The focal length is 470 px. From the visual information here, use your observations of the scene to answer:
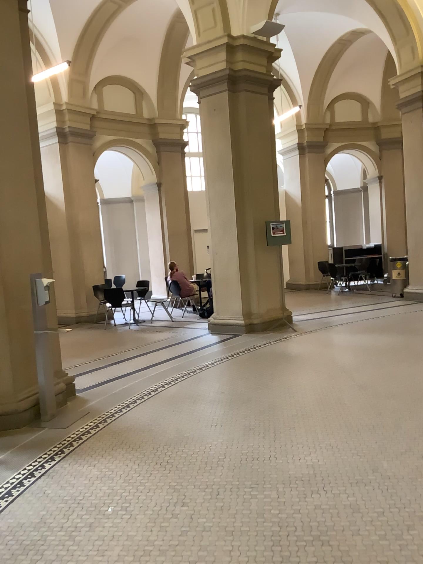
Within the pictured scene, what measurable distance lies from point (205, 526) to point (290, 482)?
63 centimetres

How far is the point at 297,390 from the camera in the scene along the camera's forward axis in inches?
178

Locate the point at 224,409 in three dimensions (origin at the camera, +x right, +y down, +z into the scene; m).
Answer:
(0.11, 1.15, 4.17)

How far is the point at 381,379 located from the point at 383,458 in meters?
1.71

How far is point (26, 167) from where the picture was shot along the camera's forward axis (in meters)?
4.39

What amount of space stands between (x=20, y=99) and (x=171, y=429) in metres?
3.29

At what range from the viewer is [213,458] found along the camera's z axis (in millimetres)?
3242

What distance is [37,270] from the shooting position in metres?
4.43

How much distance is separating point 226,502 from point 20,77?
13.4ft

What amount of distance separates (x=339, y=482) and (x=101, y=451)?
5.65ft

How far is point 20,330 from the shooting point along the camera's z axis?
427 cm

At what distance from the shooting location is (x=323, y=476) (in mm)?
2887

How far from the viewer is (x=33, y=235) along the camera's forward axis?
14.6ft

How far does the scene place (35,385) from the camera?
4.28m

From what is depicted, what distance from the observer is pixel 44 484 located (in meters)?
3.05

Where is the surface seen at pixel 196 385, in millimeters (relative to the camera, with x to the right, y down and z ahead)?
(-171, 1107, 4938)

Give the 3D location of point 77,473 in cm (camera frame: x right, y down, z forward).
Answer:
(-91, 130, 316)
